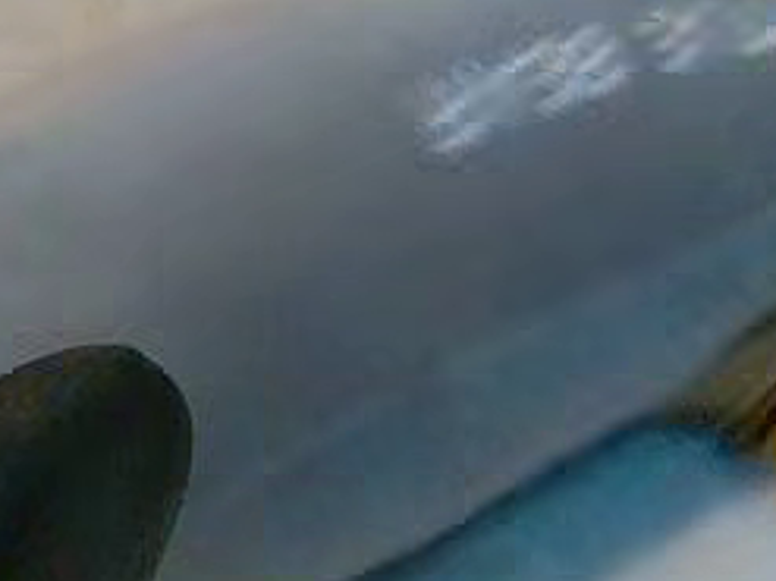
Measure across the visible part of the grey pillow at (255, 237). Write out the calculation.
True span ≈ 16.0 cm
Opposite edges: (150, 39), (416, 542)
Apparent span = √((416 − 150)² + (542 − 39)²) = 569 px
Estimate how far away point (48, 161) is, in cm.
32.0
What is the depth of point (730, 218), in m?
0.363
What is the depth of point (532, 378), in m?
0.349
